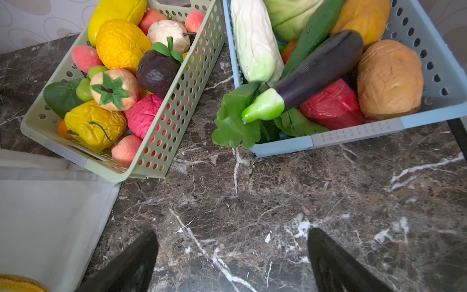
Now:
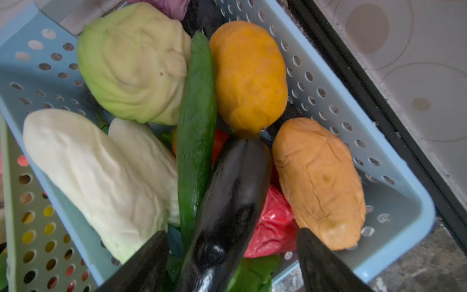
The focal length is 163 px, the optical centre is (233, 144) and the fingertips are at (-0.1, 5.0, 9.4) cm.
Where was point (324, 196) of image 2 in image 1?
[396, 66]
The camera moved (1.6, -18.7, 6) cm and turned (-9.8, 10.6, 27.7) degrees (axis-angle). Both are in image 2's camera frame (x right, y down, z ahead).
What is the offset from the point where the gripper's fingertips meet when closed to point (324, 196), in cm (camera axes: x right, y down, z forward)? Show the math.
In image 1: (396, 66)
Lens distortion: small
With the camera's turn undone = (396, 66) rotated by (9.8, -10.6, -27.7) degrees = (304, -20)
Shift in y = -20 - 196 = -216 px
Pixels from centre = -20 - 144 = -164 px
Depth = (focal length * move down - pixels from centre * move ahead) / shift = (163 * (-18.7) - (-164) * 6) / (-216) = (-3048.1 - (-984)) / (-216) = -2064.1 / (-216) = 9.6 cm
Right of the camera ~ 5.3 cm
Down from the camera ~ 2.8 cm
Offset = (right, down, depth) - fingertips = (5.3, 2.8, 9.6) - (-0.1, 5.0, 9.4) = (5.4, -2.2, 0.2) cm
Between the fingers? no
